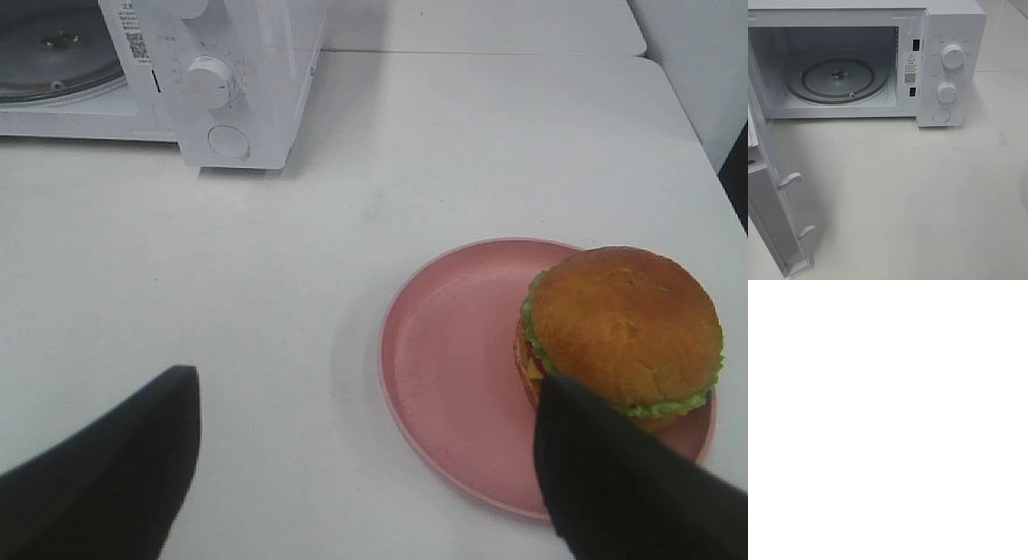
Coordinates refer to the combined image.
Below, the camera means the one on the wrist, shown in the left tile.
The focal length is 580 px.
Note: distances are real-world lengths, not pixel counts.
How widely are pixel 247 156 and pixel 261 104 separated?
5.8 cm

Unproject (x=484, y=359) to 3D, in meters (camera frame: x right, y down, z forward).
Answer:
(0.073, 0.066, 0.387)

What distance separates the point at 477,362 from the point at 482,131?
273 millimetres

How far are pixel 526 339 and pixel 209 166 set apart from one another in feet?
1.085

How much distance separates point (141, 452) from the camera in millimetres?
89

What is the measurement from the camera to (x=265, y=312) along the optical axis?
429 mm

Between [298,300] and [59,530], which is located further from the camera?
[298,300]

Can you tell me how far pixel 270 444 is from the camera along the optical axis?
0.359 m

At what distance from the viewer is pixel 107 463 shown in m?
0.079

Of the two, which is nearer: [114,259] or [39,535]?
[39,535]

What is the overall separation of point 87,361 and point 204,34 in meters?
0.251

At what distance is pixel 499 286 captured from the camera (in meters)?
0.426

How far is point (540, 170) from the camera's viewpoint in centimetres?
53.1

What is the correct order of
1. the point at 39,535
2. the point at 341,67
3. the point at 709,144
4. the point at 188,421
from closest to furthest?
the point at 39,535, the point at 188,421, the point at 709,144, the point at 341,67

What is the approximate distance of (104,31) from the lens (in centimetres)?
58.9

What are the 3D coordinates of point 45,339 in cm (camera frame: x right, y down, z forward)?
(-23.5, 5.8, 42.2)

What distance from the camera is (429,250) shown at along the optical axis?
0.467 meters
